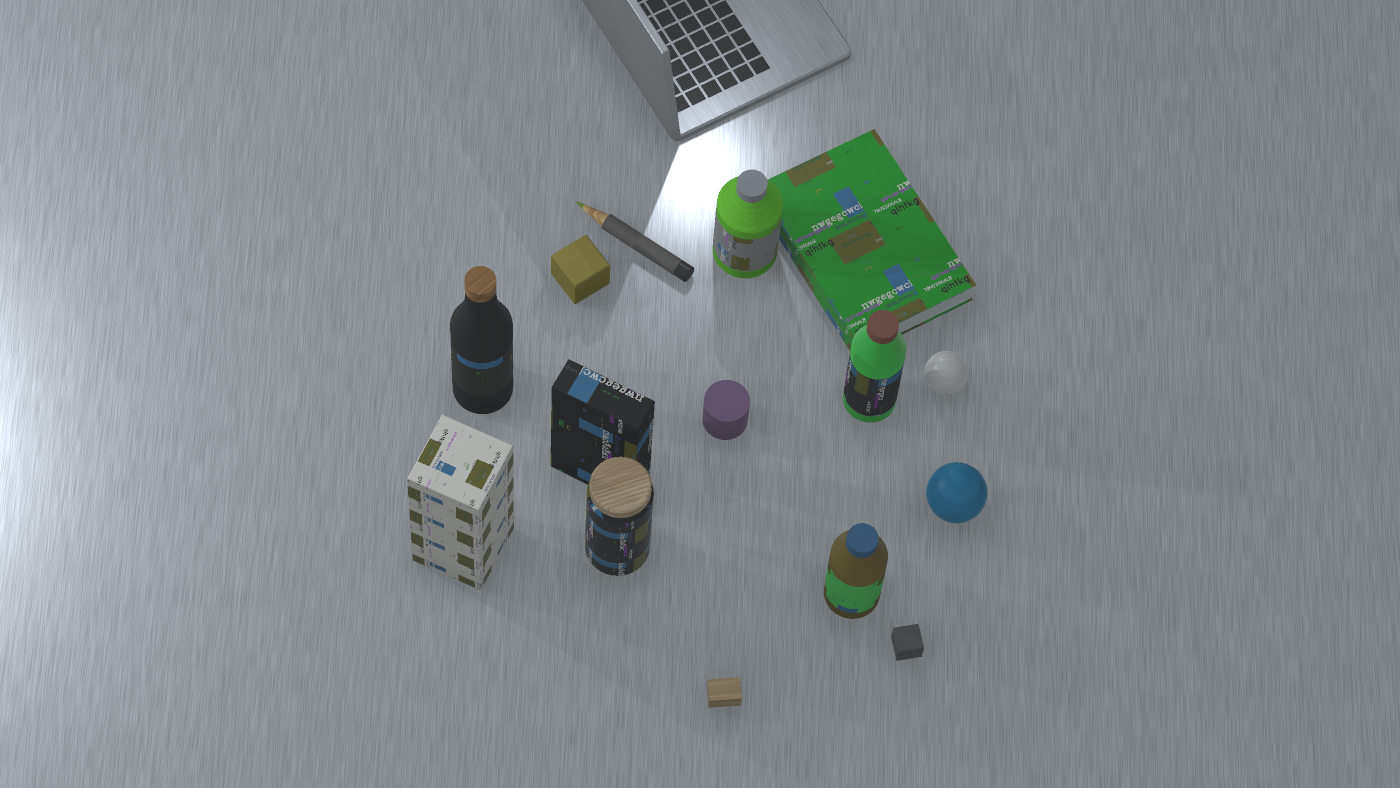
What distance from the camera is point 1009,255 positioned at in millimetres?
3920

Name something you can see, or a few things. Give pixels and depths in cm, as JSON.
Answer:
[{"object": "block", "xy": [907, 642], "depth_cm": 370.8}, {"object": "marker", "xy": [640, 243], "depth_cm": 389.0}]

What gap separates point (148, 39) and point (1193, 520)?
1172mm

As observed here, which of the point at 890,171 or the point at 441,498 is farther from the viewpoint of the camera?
the point at 890,171

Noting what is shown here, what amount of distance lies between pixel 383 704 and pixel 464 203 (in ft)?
1.785

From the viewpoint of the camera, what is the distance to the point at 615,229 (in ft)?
12.785

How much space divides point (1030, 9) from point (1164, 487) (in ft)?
1.819

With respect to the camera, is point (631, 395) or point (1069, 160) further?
point (1069, 160)

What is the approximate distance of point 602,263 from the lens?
3.850m

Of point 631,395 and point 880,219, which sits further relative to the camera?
point 880,219

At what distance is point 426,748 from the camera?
12.037ft

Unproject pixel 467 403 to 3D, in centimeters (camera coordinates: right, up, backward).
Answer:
(-22.8, -0.9, -380.7)

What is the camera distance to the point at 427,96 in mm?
3972

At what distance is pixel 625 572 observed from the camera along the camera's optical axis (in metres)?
3.741

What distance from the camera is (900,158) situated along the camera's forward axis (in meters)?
3.963

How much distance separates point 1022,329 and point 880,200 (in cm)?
19.3

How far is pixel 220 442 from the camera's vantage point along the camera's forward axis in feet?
12.454

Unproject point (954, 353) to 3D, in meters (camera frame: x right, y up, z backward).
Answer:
(0.251, 0.040, -3.830)
